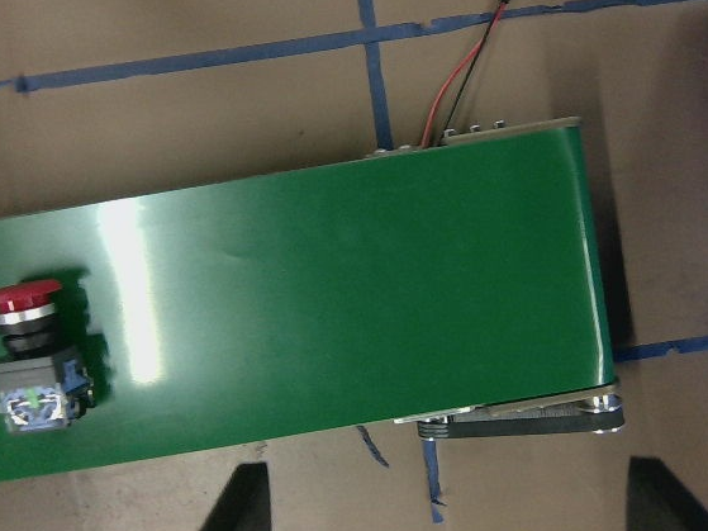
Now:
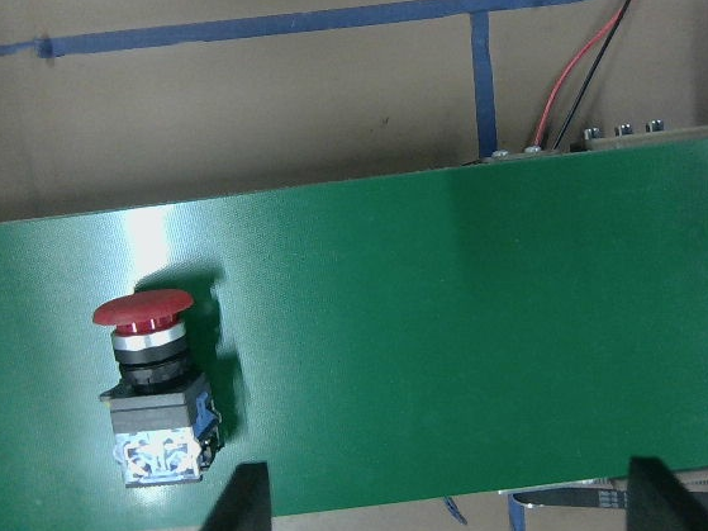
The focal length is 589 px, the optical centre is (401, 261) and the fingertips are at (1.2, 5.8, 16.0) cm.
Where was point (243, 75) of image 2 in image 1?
[183, 100]
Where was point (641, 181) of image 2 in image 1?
[488, 169]
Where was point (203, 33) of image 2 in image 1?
[149, 68]
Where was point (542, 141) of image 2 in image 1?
[429, 143]
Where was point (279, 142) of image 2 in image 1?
[214, 153]
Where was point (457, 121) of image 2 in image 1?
[360, 130]
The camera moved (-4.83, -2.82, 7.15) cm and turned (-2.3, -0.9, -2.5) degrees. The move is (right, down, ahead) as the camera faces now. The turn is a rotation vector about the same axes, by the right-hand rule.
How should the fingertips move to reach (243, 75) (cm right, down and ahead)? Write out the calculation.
Same point in image 1: (183, 100)
Lens distortion: small
With the camera's turn undone = (183, 100) rotated by (2.3, 0.9, 2.5) degrees = (199, 66)
Parallax in x = 199 − 243 = -44 px
Pixels from centre = 199 − 401 = -202 px
Depth = (focal length × move right − pixels from centre × move ahead) ÷ parallax = (589 × (-4.83) − (-202) × 7.15) ÷ (-44) = (-2844.87 − (-1444.3)) ÷ (-44) = -1400.57 ÷ (-44) = 31.8 cm
Right of the camera = (x − centre x) × depth ÷ focal length = (243 − 401) × 31.8 ÷ 589 = -8.5 cm
Down from the camera = (y − centre y) × depth ÷ focal length = (75 − 261) × 31.8 ÷ 589 = -10.0 cm
From the fingertips = (right, down, depth) − fingertips = (-8.5, -10.0, 31.8) − (1.2, 5.8, 16.0) = (-9.7, -15.8, 15.8) cm
Would closing now pinch that exact spot? no
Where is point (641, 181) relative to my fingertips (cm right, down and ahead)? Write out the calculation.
Same point in image 1: (488, 169)
Lens distortion: small
With the camera's turn undone = (488, 169) rotated by (2.3, 0.9, 2.5) degrees = (503, 148)
Parallax in x = 503 − 641 = -138 px
Pixels from centre = 503 − 401 = 102 px
Depth = (focal length × move right − pixels from centre × move ahead) ÷ parallax = (589 × (-4.83) − 102 × 7.15) ÷ (-138) = (-2844.87 − 729.3) ÷ (-138) = -3574.17 ÷ (-138) = 25.9 cm
Right of the camera = (x − centre x) × depth ÷ focal length = (641 − 401) × 25.9 ÷ 589 = 10.6 cm
Down from the camera = (y − centre y) × depth ÷ focal length = (181 − 261) × 25.9 ÷ 589 = -3.5 cm
From the fingertips = (right, down, depth) − fingertips = (10.6, -3.5, 25.9) − (1.2, 5.8, 16.0) = (9.4, -9.3, 9.9) cm
Would closing now pinch that exact spot? no
